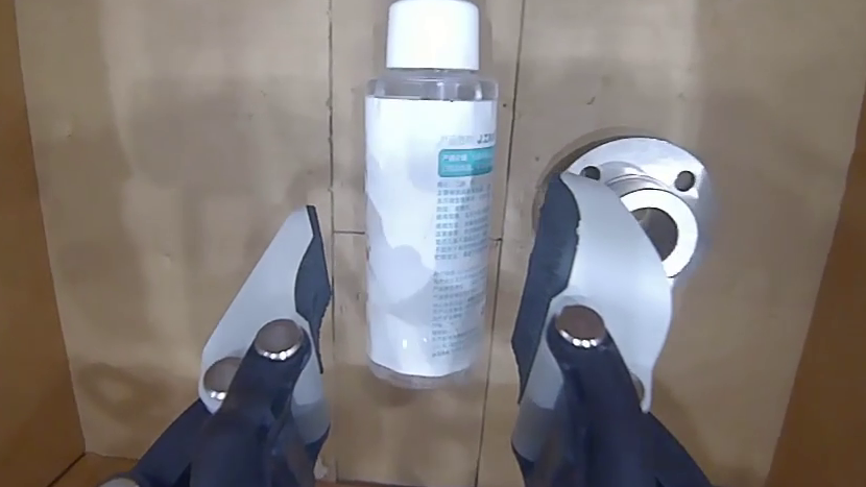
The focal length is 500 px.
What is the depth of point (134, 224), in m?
0.187
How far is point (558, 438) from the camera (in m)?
0.071
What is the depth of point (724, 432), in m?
0.186
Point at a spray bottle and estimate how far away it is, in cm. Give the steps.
Position in the image: (432, 112)
Edge pixels: (365, 138), (495, 138)
Apparent size = 495 − 365 = 130 px
Actual size ≈ 3.6 cm
Distance = focal length × actual size / apparent size = 500 × 3.6 / 130 = 13.8 cm
